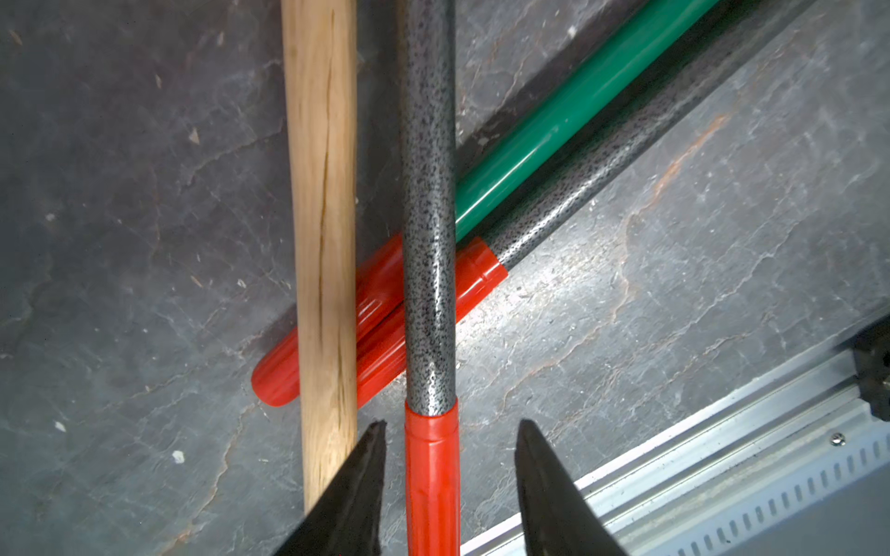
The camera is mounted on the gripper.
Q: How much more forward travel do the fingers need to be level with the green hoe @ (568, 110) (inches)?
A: Estimated 3.6 in.
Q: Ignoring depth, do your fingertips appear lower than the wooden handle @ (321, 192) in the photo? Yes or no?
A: Yes.
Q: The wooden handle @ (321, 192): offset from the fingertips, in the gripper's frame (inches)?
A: You'd move 1.9 in left, 2.4 in up and 2.2 in forward.
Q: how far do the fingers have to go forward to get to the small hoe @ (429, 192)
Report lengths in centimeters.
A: It's 5.5 cm.
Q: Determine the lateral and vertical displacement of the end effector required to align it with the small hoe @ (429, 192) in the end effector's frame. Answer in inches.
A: Aligning the claw with the small hoe @ (429, 192) in the gripper's frame takes 0.3 in left and 2.4 in up.
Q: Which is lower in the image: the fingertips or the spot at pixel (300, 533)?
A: In the image, the spot at pixel (300, 533) appears lower than the fingertips.
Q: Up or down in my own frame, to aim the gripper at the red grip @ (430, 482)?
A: For pointing at the red grip @ (430, 482), the required vertical shift in the tool frame is down.
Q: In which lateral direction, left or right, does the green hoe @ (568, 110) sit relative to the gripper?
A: Right, I think.
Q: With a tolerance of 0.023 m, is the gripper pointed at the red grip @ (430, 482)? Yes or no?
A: no
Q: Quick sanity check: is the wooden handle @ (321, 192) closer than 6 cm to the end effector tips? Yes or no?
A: no
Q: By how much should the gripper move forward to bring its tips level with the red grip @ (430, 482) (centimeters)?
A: It's 2.0 cm.
